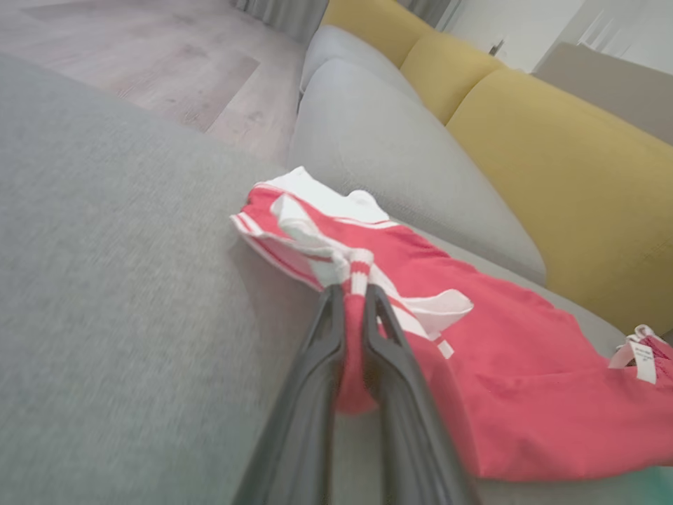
how far between the wooden floor seen at (148, 56) and the point at (655, 386)
Round it. Reply in plain English. Answer: They're about 173 cm apart.
Depth of the point at (528, 48) from the viewer? Round it. Reply in plain English. Answer: I'd say 172 cm.
At what distance from the camera does the wooden floor seen at (148, 56) appear? Round it. Reply in plain English. Answer: Maybe 137 cm.
How far does the point at (601, 222) lie from the point of view of this shot? Round it. Reply in plain English. Answer: It's roughly 71 cm from the lens.
Measure the straight-line distance from the point at (153, 204) to the point at (601, 222). Round it. Reply in plain English. Answer: Estimated: 85 cm.
